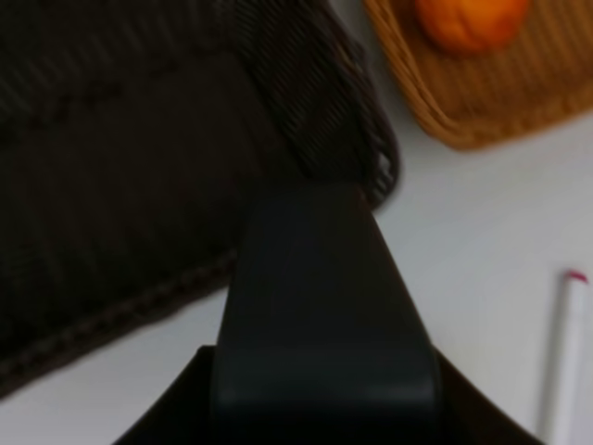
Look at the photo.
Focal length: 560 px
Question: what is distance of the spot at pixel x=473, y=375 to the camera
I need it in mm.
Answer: The depth is 102 mm.

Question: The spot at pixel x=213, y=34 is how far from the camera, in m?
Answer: Approximately 0.369 m.

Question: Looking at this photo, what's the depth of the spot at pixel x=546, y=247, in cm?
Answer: It's 39.7 cm away.

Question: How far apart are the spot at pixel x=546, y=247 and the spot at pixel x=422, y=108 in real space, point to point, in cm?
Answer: Best guess: 13.5 cm.

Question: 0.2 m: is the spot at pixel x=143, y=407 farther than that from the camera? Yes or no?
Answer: No

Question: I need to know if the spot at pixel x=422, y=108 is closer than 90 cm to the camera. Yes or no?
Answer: Yes

